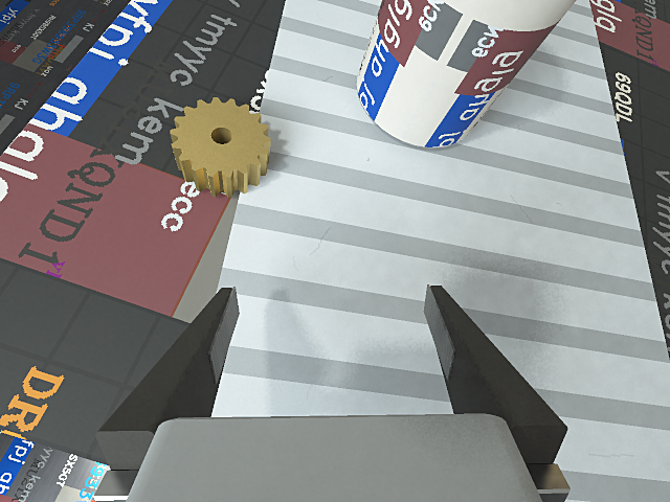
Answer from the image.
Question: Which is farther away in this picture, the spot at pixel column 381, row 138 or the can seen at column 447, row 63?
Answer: The spot at pixel column 381, row 138

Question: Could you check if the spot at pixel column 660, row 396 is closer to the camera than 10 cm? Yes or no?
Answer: No

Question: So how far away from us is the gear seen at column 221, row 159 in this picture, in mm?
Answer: Approximately 170 mm

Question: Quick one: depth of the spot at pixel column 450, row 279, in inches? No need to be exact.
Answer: Approximately 8 in

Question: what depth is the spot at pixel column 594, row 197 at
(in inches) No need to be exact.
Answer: Approximately 9 in

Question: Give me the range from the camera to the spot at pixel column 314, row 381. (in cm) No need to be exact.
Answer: Approximately 16 cm

